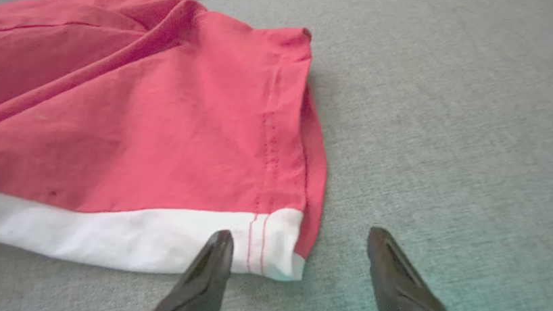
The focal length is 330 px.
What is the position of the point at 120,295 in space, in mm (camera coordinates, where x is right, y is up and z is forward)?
(-60, -53, 123)

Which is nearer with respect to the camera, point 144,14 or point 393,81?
point 393,81

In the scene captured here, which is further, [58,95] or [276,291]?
[58,95]

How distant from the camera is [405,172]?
142 mm

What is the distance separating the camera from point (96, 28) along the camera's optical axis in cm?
20.6

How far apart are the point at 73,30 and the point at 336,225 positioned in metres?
0.181

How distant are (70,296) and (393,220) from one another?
5.10 inches

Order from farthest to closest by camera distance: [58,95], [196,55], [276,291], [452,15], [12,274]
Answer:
[452,15]
[196,55]
[58,95]
[12,274]
[276,291]

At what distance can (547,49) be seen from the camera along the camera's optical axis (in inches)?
7.63

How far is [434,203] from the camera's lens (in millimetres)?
129

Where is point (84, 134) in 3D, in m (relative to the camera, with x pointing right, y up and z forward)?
(-0.088, 0.009, 0.161)

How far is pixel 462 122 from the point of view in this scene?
6.22 inches

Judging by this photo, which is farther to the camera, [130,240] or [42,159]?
[42,159]

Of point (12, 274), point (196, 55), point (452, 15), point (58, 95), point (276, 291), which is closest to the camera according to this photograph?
point (276, 291)

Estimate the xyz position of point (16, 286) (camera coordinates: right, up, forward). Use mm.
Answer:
(-106, -53, 132)

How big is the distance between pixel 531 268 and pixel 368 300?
5.8 centimetres

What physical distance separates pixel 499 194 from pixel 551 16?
17.0cm

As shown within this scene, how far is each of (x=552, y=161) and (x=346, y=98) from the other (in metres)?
0.098

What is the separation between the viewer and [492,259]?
111mm

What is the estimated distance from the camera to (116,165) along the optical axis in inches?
6.22

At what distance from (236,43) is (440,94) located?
0.112 metres

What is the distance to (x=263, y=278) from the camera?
0.119 m

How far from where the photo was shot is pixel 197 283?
8.1 centimetres
